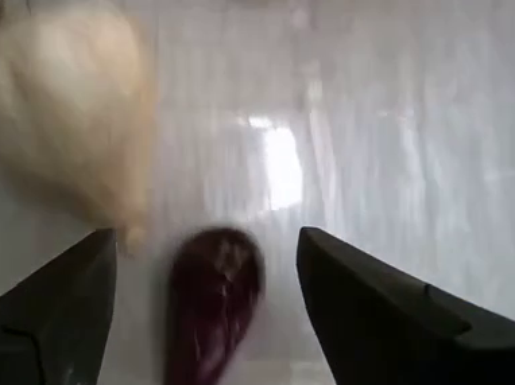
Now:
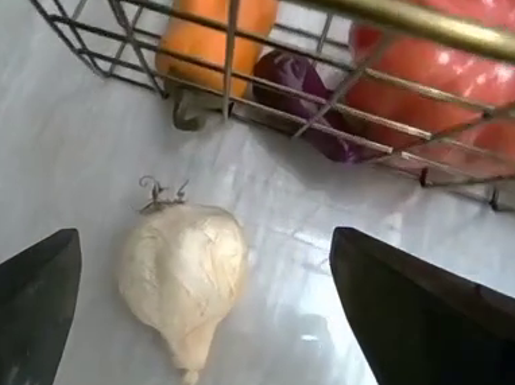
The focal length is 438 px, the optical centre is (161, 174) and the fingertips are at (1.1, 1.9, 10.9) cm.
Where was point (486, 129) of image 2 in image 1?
out of view
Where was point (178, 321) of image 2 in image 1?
[82, 159]
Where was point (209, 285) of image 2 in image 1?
[103, 87]
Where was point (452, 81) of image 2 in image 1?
out of view
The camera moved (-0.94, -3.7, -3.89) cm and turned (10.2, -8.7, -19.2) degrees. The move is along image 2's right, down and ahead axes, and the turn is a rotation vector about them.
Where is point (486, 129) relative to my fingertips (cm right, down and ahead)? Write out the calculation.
In image 1: out of view, so can't triangulate
Depth by eye ≈ 13.9 cm
Right of the camera = (x - centre x) * depth / focal length = (486 - 161) * 13.9 / 438 = 10.3 cm
Down from the camera = (y - centre y) * depth / focal length = (129 - 174) * 13.9 / 438 = -1.4 cm
From the fingertips = (right, down, depth) - fingertips = (10.3, -1.4, 13.9) - (1.1, 1.9, 10.9) = (9.2, -3.3, 3.0) cm
Is that point where the fingertips would close? no
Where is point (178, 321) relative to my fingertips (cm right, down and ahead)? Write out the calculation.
In image 1: (82, 159)
Lens distortion: small
With the camera's turn undone = (82, 159) rotated by (-10.2, 8.7, 19.2) degrees = (144, 222)
Disparity in y = 222 - 321 = -99 px
Pixels from centre = 222 - 174 = 48 px
Depth = (focal length * move down - pixels from centre * move ahead) / disparity = (438 * (-3.7) - 48 * (-3.89)) / (-99) = (-1620.6 - (-186.72)) / (-99) = -1433.88 / (-99) = 14.5 cm
Right of the camera = (x - centre x) * depth / focal length = (178 - 161) * 14.5 / 438 = 0.6 cm
Down from the camera = (y - centre y) * depth / focal length = (321 - 174) * 14.5 / 438 = 4.9 cm
From the fingertips = (right, down, depth) - fingertips = (0.6, 4.9, 14.5) - (1.1, 1.9, 10.9) = (-0.5, 3.0, 3.6) cm
Is that point where the fingertips would close? no
